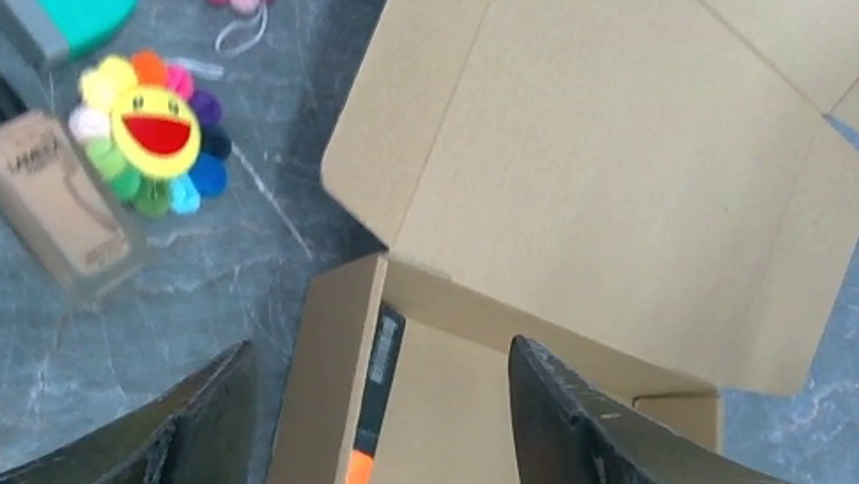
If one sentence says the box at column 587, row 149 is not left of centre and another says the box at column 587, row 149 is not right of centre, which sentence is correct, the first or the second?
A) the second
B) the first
B) the first
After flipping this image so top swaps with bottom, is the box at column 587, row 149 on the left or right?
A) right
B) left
A) right
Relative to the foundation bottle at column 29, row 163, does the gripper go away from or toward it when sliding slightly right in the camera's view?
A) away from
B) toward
A) away from
